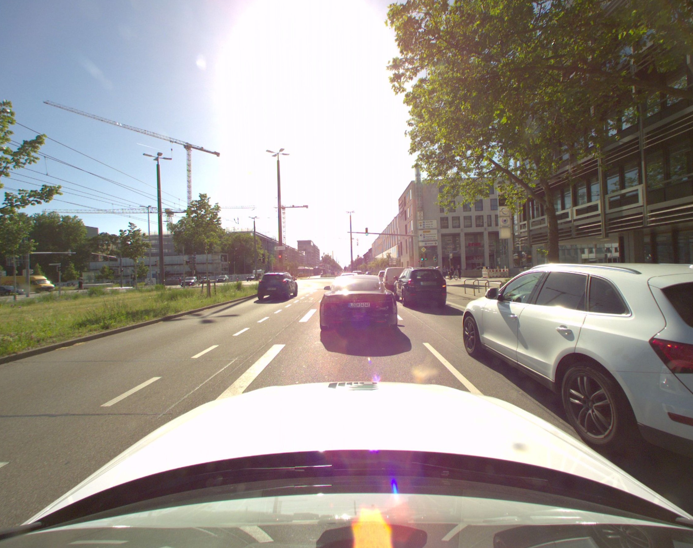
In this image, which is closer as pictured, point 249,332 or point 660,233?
point 249,332

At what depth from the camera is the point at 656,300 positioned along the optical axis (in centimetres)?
229

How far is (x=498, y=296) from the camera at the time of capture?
450 centimetres

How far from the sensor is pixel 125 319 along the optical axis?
30.1 feet

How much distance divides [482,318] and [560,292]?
58.6 inches

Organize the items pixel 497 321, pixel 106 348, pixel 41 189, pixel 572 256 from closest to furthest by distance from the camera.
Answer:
1. pixel 497 321
2. pixel 106 348
3. pixel 41 189
4. pixel 572 256

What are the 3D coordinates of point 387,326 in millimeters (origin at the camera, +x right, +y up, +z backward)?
(941, -1190, -6958)

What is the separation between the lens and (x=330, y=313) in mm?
6918

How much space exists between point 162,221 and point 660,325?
37.6 m

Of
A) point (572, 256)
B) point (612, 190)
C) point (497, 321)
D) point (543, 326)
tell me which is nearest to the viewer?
point (543, 326)

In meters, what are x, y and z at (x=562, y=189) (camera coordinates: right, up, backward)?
(16.81, 6.48, -23.09)

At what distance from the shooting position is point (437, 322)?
8779 mm

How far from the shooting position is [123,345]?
21.7 feet

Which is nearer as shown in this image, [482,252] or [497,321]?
[497,321]

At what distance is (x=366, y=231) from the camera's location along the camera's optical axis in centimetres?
3197

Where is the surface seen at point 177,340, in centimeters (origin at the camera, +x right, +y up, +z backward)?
(-396, -152, -703)

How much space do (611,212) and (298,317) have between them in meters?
20.5

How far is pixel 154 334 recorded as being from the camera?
7.69 meters

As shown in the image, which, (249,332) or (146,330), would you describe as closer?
(249,332)

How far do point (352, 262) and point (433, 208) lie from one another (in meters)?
21.3

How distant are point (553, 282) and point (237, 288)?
20.4 m

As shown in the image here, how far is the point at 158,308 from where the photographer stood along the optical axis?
12727mm

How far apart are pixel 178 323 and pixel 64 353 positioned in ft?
11.3
